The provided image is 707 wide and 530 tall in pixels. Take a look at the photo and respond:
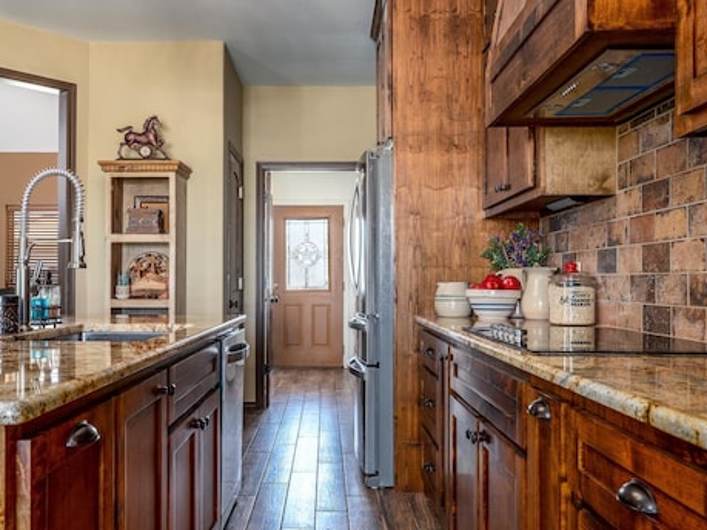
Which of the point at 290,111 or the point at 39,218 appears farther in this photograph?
the point at 39,218

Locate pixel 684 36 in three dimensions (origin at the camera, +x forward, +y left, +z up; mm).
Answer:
(1388, -702, 487)

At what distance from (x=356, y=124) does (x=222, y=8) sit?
1827mm

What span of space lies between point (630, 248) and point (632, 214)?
0.12 m

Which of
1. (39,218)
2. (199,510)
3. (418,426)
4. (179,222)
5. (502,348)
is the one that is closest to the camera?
(502,348)

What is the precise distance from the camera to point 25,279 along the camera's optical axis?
6.73 feet

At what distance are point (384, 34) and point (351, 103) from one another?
5.93ft

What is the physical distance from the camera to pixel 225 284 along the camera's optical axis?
14.7 ft

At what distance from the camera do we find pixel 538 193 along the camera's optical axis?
2.48 m

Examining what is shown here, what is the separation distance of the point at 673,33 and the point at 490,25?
174 centimetres

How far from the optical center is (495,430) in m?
1.79

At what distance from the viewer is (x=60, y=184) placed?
4.25 m

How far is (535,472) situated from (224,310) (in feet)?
10.7

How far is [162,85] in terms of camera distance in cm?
438

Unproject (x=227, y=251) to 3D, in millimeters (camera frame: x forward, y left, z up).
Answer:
(4553, 921, 96)

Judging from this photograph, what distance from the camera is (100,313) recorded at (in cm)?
431

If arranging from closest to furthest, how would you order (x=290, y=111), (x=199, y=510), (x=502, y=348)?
(x=502, y=348) < (x=199, y=510) < (x=290, y=111)

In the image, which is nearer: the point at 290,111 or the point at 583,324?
the point at 583,324

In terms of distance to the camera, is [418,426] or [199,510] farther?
[418,426]

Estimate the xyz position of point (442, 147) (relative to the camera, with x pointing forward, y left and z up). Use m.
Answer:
(3.28, -0.46, 0.61)

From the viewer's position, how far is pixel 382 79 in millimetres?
3776

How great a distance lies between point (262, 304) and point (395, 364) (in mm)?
2197

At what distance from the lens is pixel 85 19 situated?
3957 mm
